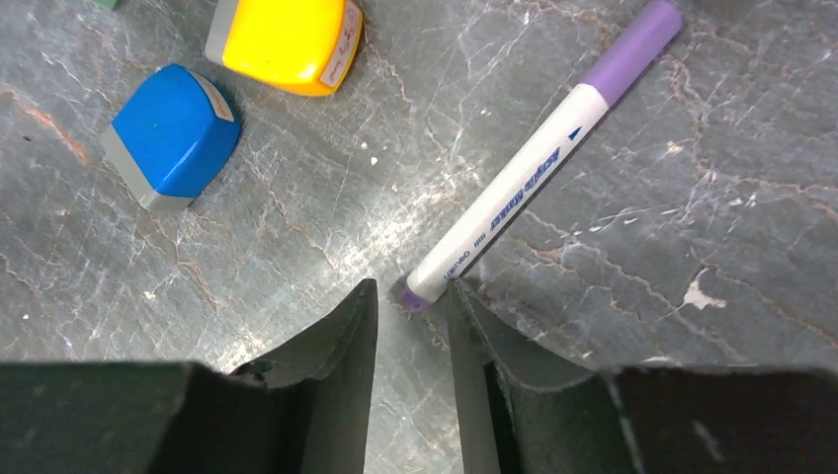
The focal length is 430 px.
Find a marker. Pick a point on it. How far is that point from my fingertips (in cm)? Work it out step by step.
Where the fingertips would meet: pixel (412, 286), depth ≈ 15.0 cm
Marker: pixel (592, 98), depth ≈ 12.8 cm
Forward = object depth − fingertip depth = 12.8 − 15.0 = -2.2 cm
Right of the fingertips ≈ 5.5 cm
Down from the fingertips ≈ -5.9 cm
Distance = √(forward² + right² + down²) = √((-2.2)² + 5.5² + (-5.9)²) = 8.4 cm
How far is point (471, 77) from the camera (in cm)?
15.0
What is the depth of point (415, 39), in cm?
15.7
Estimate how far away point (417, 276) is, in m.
0.150
